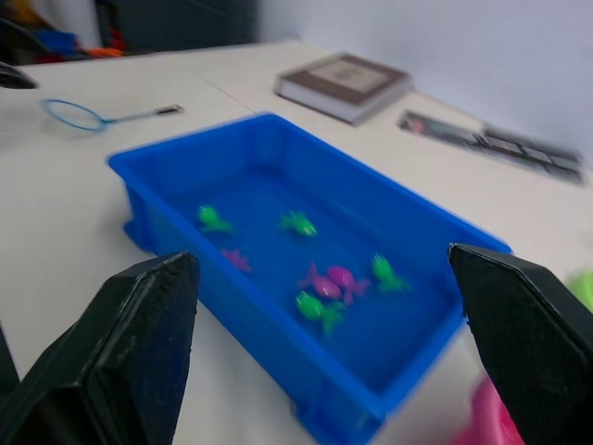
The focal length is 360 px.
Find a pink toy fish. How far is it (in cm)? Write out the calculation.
Position in the image: (343, 277)
Endpoints: (331, 278), (362, 295)
Size in the image = √((362 - 331)² + (295 - 278)²) = 35 px
Physical size ≈ 2.9 cm
Distance = focal length · physical size / size in the image = 360 · 2.9 / 35 = 29.8 cm
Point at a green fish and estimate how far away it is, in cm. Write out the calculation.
Position in the image: (311, 308)
Endpoints: (298, 307), (340, 320)
Size in the image = √((340 - 298)² + (320 - 307)²) = 44 px
Physical size ≈ 3.3 cm
Distance = focal length · physical size / size in the image = 360 · 3.3 / 44 = 27.0 cm
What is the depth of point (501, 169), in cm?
56.3
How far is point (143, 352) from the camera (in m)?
0.063
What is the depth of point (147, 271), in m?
0.074
